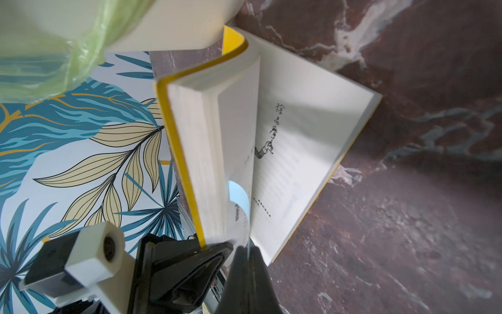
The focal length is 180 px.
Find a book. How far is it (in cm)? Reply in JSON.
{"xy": [297, 128], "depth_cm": 13.6}
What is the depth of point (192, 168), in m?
0.10
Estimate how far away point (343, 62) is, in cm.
10.3
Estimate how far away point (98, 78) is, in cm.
49.5
